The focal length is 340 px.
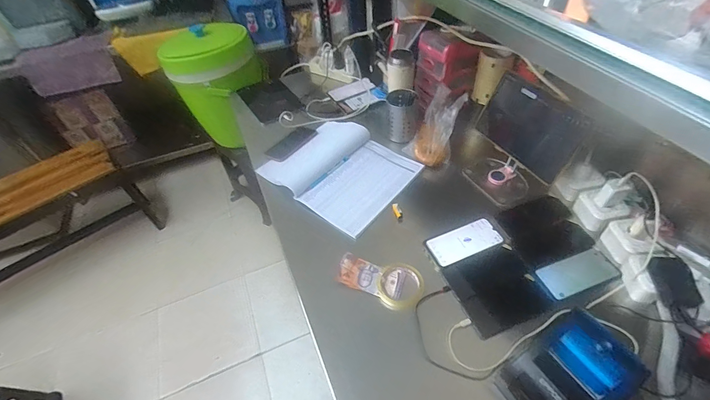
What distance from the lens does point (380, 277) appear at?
0.717m

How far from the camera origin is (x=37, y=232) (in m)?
1.531

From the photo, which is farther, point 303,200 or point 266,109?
point 266,109

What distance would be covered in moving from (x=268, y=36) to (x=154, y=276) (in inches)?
56.56

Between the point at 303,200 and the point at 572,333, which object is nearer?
the point at 572,333

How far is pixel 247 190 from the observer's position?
1981 millimetres

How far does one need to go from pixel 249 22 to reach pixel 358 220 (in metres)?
1.521

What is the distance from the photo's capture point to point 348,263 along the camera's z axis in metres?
0.726

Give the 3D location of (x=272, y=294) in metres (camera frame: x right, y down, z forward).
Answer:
(-0.360, 0.414, 1.501)

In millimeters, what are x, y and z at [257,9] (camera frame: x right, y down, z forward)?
(-512, -1005, 1797)

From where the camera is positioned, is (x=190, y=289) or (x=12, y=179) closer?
(x=12, y=179)

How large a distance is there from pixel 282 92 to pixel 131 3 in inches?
41.62

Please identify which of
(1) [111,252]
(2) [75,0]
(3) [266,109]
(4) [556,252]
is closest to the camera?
(4) [556,252]

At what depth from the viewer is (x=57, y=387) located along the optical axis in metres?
1.330

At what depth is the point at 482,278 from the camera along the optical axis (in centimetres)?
69.9

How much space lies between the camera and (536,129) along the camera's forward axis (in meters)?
0.801

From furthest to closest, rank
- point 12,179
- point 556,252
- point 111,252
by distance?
point 111,252 > point 12,179 > point 556,252

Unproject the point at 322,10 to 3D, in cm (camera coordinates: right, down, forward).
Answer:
(-14.5, -85.4, 153.4)

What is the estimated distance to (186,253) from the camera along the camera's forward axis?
1.832 metres

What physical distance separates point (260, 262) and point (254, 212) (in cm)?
28.5

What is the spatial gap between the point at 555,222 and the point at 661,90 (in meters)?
0.417

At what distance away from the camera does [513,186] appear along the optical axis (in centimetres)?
85.1

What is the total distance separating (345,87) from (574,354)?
102.6cm
